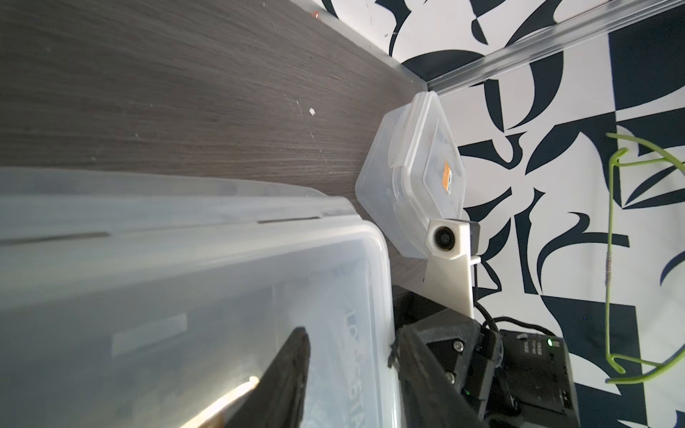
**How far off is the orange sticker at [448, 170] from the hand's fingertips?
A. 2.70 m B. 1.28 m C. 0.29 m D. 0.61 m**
C

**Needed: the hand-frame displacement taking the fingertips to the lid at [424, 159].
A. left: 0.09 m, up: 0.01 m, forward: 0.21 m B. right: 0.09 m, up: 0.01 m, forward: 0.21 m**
B

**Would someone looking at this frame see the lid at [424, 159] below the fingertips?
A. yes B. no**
B

